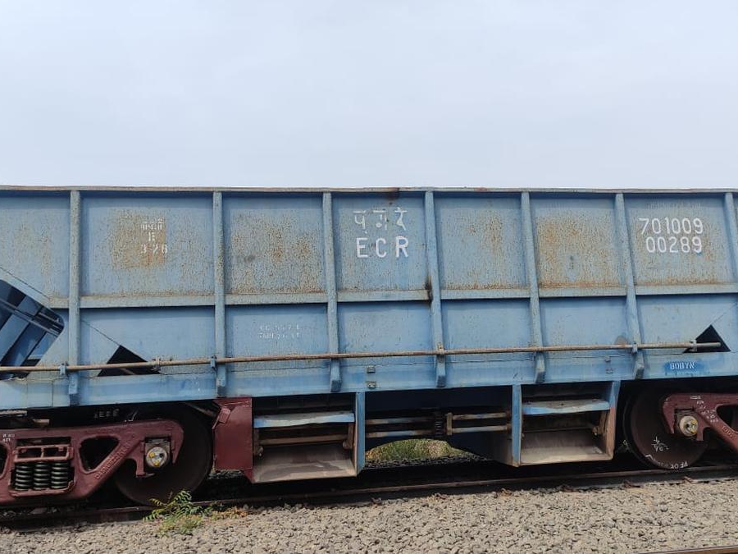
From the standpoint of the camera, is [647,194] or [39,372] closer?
[39,372]

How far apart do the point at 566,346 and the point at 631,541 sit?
2.11 m

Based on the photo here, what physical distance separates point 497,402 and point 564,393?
0.78m

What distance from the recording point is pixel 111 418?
6148 millimetres

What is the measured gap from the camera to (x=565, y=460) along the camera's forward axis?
6688 mm

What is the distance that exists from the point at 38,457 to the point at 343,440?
2.92 metres

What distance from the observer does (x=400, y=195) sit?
6.56 metres

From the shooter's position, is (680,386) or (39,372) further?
(680,386)

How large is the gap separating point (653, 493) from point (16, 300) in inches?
270

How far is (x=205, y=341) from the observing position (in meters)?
5.98

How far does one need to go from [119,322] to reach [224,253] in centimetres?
120

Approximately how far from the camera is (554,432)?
275 inches

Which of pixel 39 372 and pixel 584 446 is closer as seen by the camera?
pixel 39 372

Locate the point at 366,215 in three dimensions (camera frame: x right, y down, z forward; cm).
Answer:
(-3, -65, 647)

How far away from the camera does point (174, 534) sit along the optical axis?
17.3 feet

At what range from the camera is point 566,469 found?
24.8 ft

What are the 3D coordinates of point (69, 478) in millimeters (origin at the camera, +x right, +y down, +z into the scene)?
(-2888, 1936, 5848)

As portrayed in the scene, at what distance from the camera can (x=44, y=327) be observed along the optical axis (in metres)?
6.19

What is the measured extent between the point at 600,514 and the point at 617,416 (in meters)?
2.05

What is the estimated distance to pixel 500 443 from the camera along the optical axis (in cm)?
690

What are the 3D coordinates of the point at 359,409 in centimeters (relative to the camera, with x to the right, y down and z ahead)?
(-10, 134, 617)
